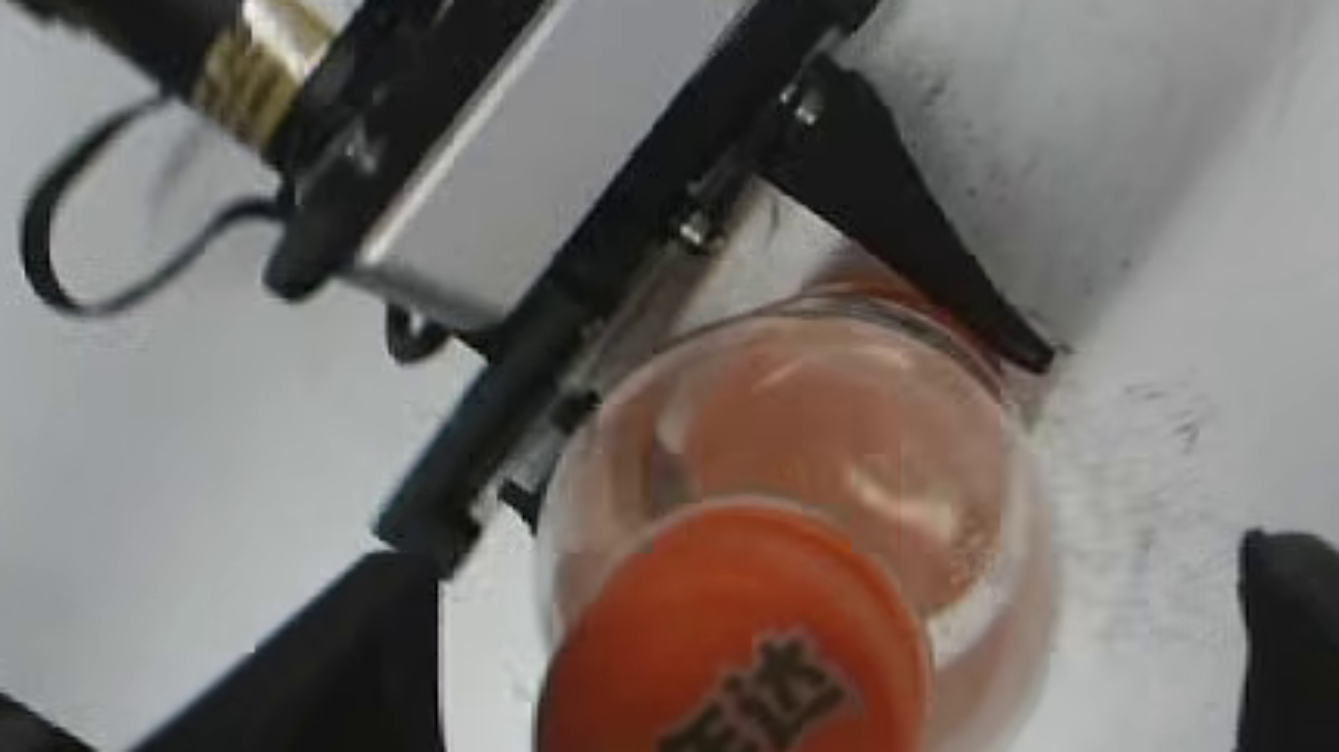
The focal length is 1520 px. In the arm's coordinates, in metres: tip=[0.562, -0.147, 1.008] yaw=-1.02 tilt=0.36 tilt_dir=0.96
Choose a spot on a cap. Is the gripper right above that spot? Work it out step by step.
Cap: pixel (728, 722)
Spot straight below the gripper: (844, 667)
Error right in the image: about -0.007 m
Error up in the image: about 0.001 m
Image right, in the arm's axes = (cos(yaw), sin(yaw)) = (cos(-1.02), sin(-1.02)) = (0.523, -0.852)
Image up, in the arm's axes = (-sin(yaw), cos(yaw)) = (0.852, 0.523)
Move = error right * image right + error up * image up = -0.007 * (0.523, -0.852) + 0.001 * (0.852, 0.523) = (-0.003, 0.006) m
New position = tip + move = (0.562, -0.147) + (-0.003, 0.006) = (0.559, -0.141) m
Distance to move = sqrt((-0.003)^2 + 0.006^2) = 0.007 m
Lined up (within 0.02 m)? 0.007 < 0.02, so yes
